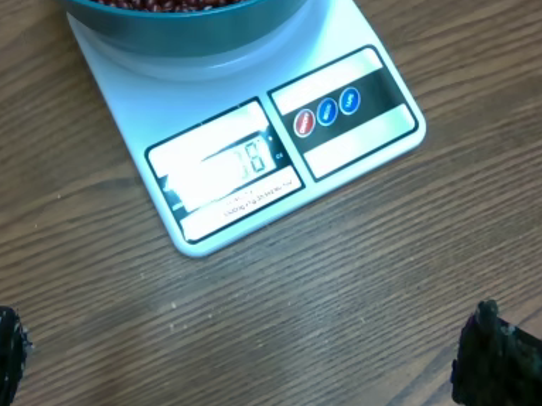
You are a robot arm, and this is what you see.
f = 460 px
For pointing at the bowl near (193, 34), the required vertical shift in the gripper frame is up.
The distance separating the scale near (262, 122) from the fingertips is 16 centimeters.
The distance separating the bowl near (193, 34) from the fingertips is 13 centimeters.
